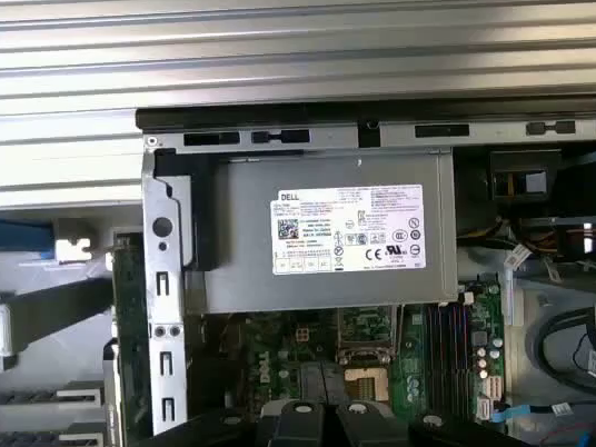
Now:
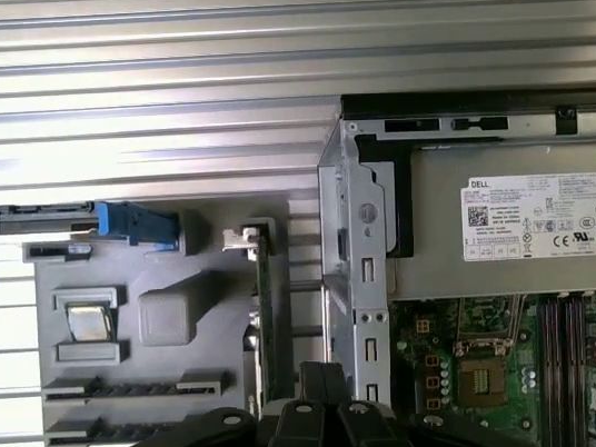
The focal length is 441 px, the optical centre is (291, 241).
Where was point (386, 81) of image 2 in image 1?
[273, 89]
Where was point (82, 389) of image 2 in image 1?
out of view
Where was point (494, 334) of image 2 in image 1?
[377, 342]
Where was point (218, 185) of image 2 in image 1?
[105, 193]
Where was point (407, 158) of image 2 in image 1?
[210, 171]
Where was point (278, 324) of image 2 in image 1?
hidden
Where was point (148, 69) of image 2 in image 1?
[36, 78]
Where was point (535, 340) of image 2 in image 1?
[420, 349]
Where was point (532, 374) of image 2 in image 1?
[415, 382]
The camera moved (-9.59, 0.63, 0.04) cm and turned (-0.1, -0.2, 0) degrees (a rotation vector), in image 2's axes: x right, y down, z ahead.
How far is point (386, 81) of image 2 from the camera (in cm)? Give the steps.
Same point in image 1: (273, 89)
Lens distortion: small
Corrected for the turn = (273, 89) rotated by (0.1, 0.2, 0) degrees = (275, 88)
Parallax in x = 275 - 386 = -111 px
Pixels from centre = 275 - 291 = -16 px
Depth = (focal length * move right - pixels from centre * move ahead) / parallax = (441 * (-9.59) - (-16) * 0.04) / (-111) = (-4229.19 - (-0.64)) / (-111) = -4228.55 / (-111) = 38.1 cm
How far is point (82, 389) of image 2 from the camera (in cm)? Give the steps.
Same point in image 1: out of view, so can't triangulate
Estimated depth ≈ 35.0 cm
